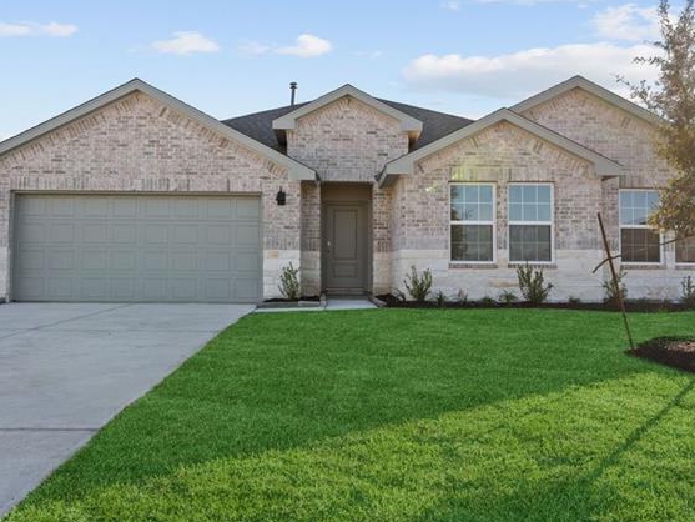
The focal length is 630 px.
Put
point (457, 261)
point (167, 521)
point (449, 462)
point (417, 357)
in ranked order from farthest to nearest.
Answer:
point (457, 261)
point (417, 357)
point (449, 462)
point (167, 521)

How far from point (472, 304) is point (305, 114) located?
244 inches

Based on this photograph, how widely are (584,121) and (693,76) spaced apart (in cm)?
812

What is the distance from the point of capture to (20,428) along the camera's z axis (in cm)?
458

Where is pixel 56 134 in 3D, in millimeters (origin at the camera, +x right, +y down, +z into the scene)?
(-6466, -2826, 14044)

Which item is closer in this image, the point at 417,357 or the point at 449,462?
the point at 449,462

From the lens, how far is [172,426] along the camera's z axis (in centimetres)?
451

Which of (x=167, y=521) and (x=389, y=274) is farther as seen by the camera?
(x=389, y=274)

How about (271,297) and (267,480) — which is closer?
(267,480)

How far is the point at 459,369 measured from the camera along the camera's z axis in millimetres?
6538

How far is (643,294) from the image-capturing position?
13908 mm

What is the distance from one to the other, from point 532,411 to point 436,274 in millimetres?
8857

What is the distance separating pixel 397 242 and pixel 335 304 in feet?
6.54

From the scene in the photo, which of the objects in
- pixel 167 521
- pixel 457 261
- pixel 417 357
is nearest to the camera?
pixel 167 521

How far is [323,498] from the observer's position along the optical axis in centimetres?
329

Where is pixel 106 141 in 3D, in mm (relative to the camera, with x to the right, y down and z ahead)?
(-5384, -2674, 14109)

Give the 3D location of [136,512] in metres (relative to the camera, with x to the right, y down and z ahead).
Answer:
(-1.03, 1.23, 3.14)

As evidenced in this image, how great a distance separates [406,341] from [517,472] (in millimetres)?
4545

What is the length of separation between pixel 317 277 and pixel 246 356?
794cm

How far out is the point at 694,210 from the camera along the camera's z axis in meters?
7.49

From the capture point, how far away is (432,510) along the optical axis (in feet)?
10.4

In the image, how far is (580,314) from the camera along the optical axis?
11252mm

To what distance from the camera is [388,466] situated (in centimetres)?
375
